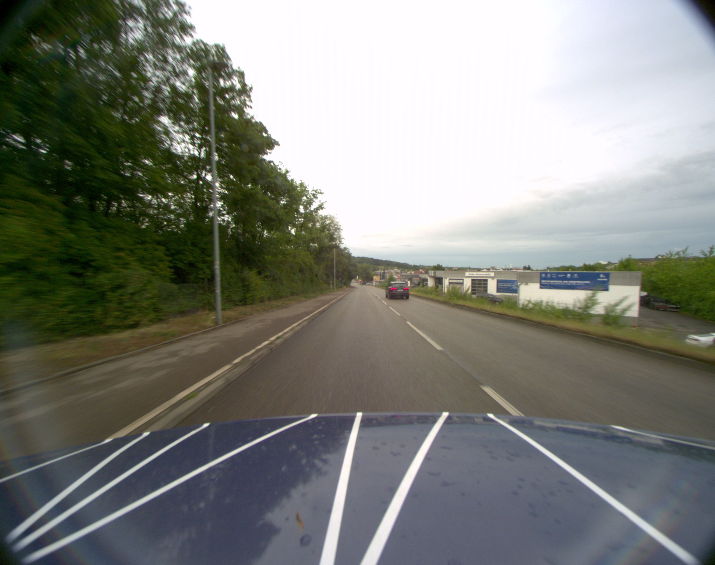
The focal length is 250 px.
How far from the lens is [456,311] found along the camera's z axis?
44.8 ft

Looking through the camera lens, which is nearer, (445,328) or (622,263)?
(445,328)

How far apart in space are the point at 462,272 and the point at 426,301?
35644mm

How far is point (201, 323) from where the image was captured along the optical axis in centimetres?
860

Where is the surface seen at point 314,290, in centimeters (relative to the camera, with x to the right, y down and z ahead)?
(-569, 105, 3426)

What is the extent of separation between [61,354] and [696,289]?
56786 mm

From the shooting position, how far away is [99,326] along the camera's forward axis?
6.23m

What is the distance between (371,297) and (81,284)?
2364 centimetres

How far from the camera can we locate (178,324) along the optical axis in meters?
8.56

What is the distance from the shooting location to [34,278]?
5121 millimetres

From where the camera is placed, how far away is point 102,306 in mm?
6306

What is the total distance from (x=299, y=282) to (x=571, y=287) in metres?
30.2

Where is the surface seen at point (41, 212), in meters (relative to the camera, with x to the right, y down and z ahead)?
(-6.94, -1.54, 5.69)

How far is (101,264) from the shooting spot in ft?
21.3

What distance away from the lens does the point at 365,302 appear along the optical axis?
69.1 ft

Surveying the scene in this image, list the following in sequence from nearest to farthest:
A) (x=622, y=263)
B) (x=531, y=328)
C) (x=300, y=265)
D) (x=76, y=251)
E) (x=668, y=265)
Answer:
1. (x=76, y=251)
2. (x=531, y=328)
3. (x=300, y=265)
4. (x=668, y=265)
5. (x=622, y=263)

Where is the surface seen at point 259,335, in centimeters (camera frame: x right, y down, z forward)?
(-300, 162, 783)

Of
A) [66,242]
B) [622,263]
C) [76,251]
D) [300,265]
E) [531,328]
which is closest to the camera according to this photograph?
[66,242]

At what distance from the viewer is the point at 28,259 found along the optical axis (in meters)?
4.96

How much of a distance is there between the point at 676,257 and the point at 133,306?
229 feet

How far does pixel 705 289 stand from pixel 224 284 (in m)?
52.7

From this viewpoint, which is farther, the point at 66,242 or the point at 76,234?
the point at 76,234
